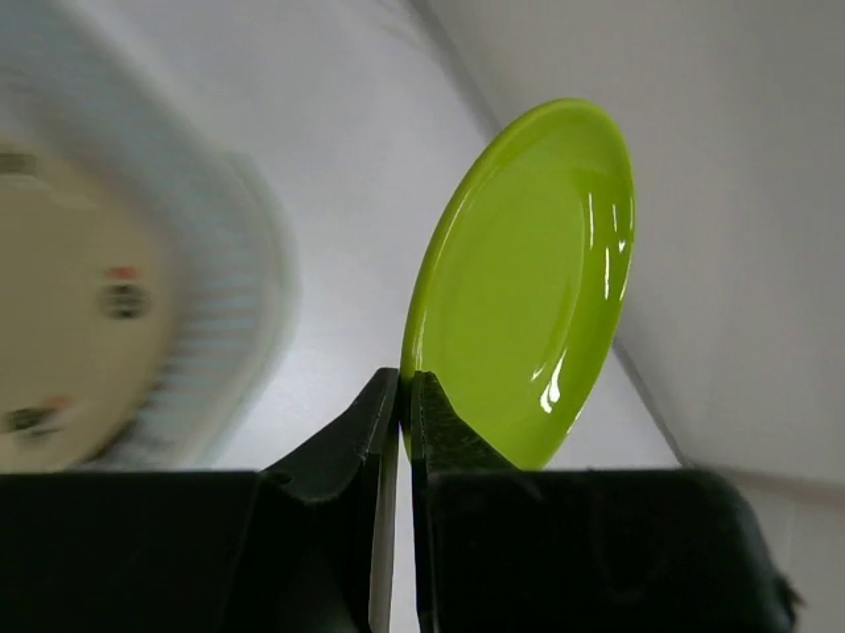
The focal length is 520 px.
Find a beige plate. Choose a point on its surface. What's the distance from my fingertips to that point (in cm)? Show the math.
Where the fingertips would meet: pixel (405, 380), depth ~ 14.9 cm
Beige plate: pixel (86, 313), depth ~ 25.7 cm
Forward = object depth - fingertip depth = 25.7 - 14.9 = 10.8 cm
Right of the fingertips ~ -16.5 cm
Down from the fingertips ~ -2.2 cm
Distance = sqrt(forward**2 + right**2 + down**2) = sqrt(10.8**2 + (-16.5)**2 + (-2.2)**2) = 19.8 cm
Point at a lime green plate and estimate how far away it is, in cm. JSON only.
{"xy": [515, 313], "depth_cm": 18.6}
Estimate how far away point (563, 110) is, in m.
0.16
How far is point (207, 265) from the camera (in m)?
0.33
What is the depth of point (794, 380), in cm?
63.0
